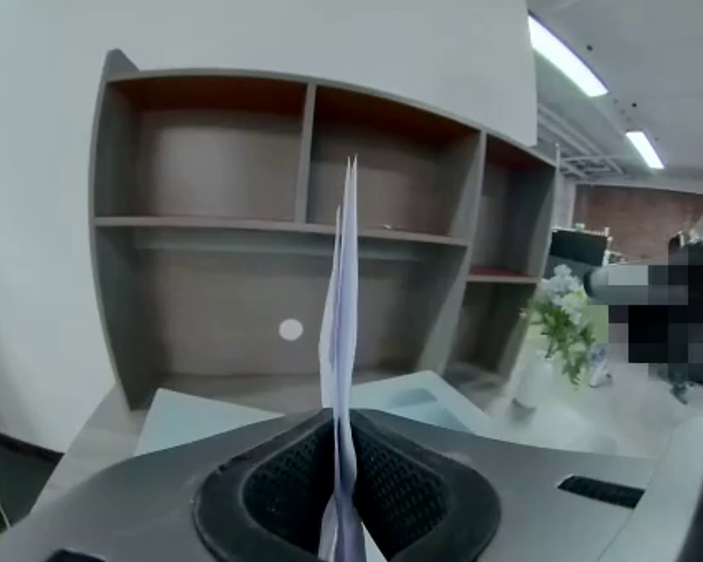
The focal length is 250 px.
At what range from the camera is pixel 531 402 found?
18.88 inches

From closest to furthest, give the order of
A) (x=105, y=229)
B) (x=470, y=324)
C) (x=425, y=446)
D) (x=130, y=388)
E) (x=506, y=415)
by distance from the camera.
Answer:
(x=425, y=446) < (x=105, y=229) < (x=130, y=388) < (x=506, y=415) < (x=470, y=324)

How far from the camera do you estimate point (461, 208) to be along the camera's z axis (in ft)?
1.497

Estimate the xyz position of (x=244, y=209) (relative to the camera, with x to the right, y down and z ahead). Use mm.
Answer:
(-193, -132, 425)

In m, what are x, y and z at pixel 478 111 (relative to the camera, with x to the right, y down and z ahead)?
(0.315, -0.414, 0.522)

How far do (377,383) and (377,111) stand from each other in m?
0.498

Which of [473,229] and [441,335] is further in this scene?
[441,335]

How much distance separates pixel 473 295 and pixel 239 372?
2.009 ft

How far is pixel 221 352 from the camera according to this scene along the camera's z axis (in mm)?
477

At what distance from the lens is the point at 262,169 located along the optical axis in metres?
0.417

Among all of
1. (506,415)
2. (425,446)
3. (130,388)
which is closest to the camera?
(425,446)

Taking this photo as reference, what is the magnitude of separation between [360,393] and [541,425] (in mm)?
408

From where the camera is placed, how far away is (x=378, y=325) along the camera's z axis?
57.5 cm

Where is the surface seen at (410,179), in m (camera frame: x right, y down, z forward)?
(0.127, -0.216, 0.515)

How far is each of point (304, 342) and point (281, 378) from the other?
0.097m

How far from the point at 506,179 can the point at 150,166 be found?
806 millimetres

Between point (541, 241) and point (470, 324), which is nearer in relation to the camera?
point (541, 241)

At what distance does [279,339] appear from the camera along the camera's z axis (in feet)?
1.674

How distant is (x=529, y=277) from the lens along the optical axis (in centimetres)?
53.3

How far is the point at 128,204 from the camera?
332 millimetres

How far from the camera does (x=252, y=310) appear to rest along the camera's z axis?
18.78 inches

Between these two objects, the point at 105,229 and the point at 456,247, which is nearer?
the point at 105,229

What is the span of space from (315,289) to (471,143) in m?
0.415
